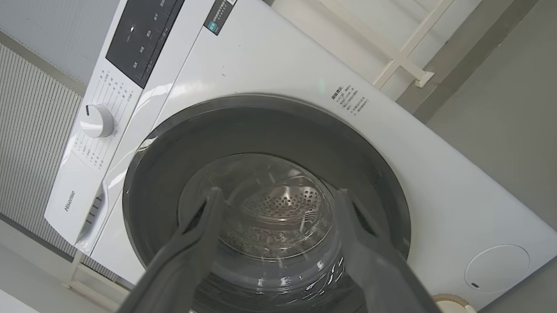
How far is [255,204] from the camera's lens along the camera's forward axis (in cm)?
51.7

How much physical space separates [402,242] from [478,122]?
634 millimetres

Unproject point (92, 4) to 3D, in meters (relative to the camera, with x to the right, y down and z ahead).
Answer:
(-0.715, -0.587, 1.050)

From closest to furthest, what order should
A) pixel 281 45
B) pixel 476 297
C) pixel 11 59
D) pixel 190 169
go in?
pixel 281 45, pixel 190 169, pixel 476 297, pixel 11 59

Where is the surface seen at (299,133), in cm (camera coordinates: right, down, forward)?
(2.7, -3.1, 38.1)

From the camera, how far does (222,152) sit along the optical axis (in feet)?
1.372

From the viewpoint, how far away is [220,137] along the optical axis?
1.305 feet

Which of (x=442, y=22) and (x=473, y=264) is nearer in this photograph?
(x=473, y=264)

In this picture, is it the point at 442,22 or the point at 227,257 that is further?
the point at 442,22

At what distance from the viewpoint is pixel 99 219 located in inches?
20.12

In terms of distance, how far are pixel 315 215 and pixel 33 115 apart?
135.5 cm

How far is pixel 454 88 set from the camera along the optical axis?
3.487 feet

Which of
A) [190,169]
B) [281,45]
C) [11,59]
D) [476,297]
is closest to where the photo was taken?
[281,45]

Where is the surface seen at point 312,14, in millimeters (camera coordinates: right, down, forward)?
(128, -546, 1090)

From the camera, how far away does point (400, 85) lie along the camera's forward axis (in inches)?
46.99

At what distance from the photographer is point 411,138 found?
1.333ft

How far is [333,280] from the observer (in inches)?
19.17

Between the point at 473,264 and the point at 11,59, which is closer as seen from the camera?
the point at 473,264

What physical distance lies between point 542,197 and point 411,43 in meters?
0.703

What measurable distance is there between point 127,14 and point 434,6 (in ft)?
3.560

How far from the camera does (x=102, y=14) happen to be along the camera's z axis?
106.5 cm

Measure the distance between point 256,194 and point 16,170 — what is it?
4.740ft

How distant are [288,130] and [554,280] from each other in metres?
0.500
